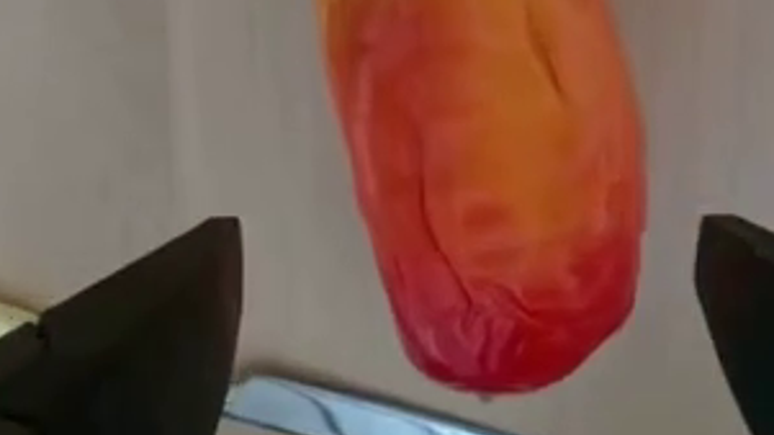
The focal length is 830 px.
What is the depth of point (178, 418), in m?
0.083
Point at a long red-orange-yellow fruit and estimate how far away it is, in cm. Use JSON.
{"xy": [479, 63], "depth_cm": 13.3}
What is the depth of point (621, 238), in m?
0.147
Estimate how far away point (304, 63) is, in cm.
19.2
